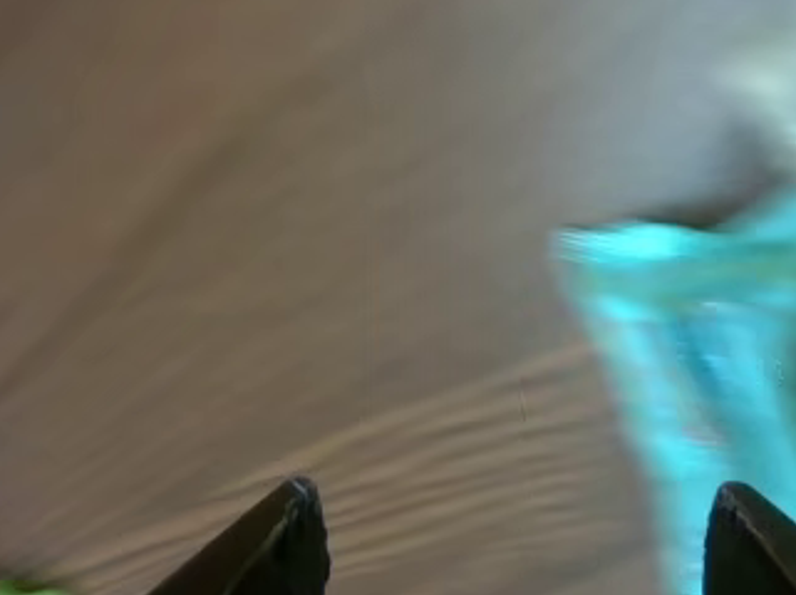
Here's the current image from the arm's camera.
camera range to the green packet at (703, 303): 245 mm
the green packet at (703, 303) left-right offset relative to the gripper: 57 mm right
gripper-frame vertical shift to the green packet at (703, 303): 51 mm down
